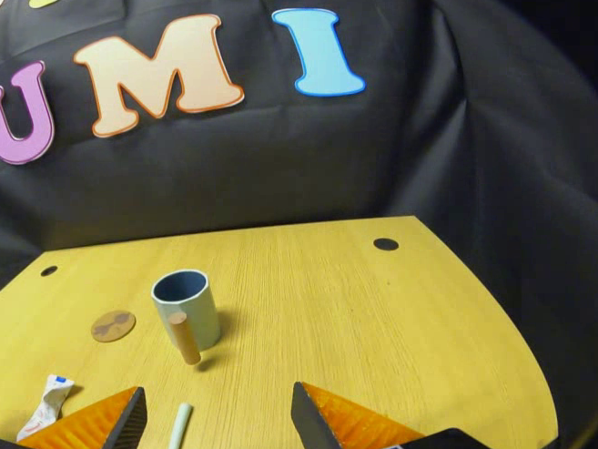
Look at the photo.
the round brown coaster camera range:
15.1 inches
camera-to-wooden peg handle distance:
11.2 inches
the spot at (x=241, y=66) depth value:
22.9 inches
